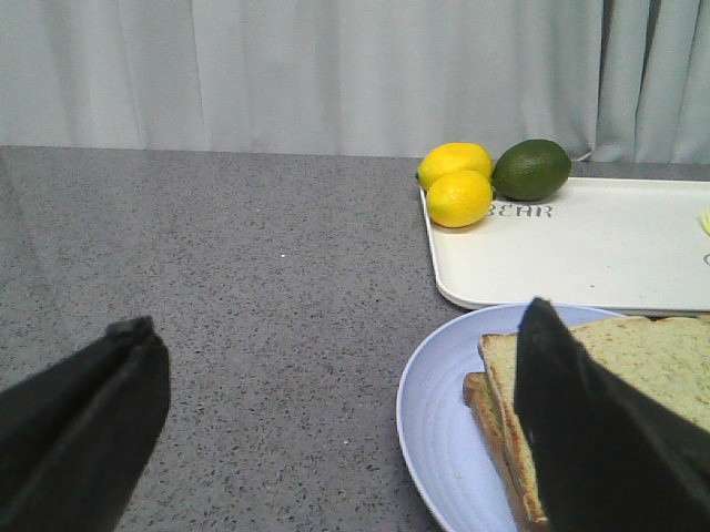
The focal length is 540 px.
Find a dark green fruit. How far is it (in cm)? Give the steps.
Position in the image: (533, 169)
Endpoints: (494, 170), (570, 170)
Size in the image = 570 − 494 = 76 px
Physical size ≈ 8.1 cm
Depth = focal length × physical size / size in the image = 540 × 8.1 / 76 = 57.6 cm
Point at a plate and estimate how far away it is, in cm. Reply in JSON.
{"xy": [444, 421], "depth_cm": 33.1}
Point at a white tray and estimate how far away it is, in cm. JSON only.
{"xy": [599, 237], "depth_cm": 54.7}
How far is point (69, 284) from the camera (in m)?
0.47
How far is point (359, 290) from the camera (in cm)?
46.2
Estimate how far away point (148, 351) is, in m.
0.09
